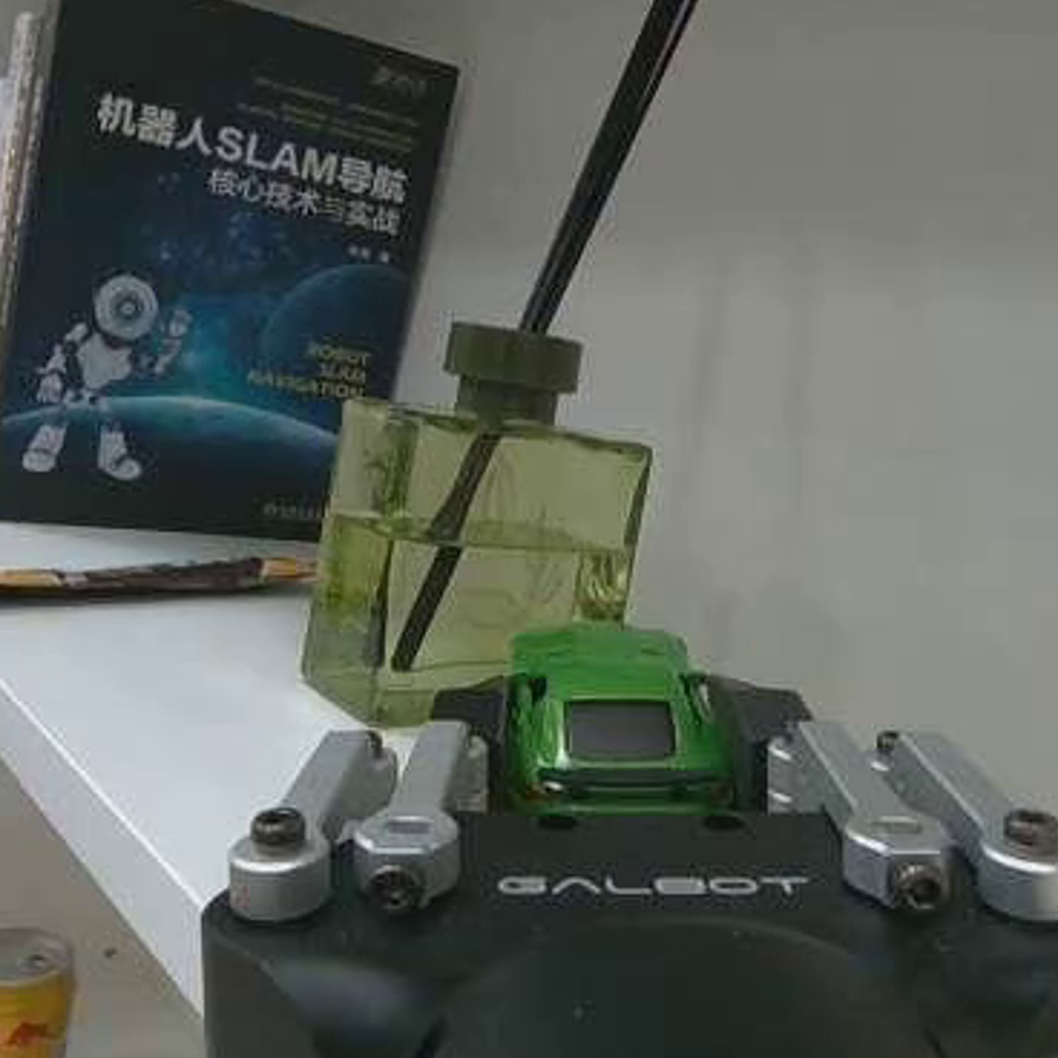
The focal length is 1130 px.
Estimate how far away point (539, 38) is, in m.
0.538
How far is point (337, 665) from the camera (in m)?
0.329
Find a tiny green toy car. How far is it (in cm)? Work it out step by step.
Location: (613, 734)
Endpoints: (507, 718), (714, 718)
Span in pixels = 714 − 507 = 207 px
Physical span ≈ 3.6 cm
Depth = focal length × physical span / span in pixels = 1130 × 3.6 / 207 = 19.7 cm
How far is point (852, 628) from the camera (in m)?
0.384
